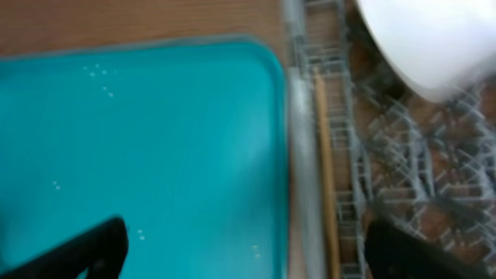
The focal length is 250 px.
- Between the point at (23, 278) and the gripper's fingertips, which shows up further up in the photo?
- The gripper's fingertips.
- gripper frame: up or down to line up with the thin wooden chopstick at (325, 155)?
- Down.
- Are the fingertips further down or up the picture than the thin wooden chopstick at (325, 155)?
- Down.
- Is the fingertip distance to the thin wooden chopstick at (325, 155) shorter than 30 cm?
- Yep.
